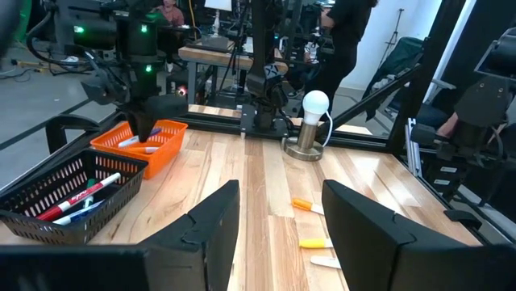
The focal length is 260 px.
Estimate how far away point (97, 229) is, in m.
0.331
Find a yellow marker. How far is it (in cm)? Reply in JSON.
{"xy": [314, 242], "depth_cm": 37.4}
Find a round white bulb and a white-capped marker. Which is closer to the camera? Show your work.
Round white bulb: at (316, 101), depth ≈ 57.0 cm
White-capped marker: at (328, 262), depth ≈ 35.0 cm
Compare the depths: 35.0 < 57.0
Closer to the camera: white-capped marker
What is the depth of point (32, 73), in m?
3.402
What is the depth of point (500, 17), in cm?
206.4
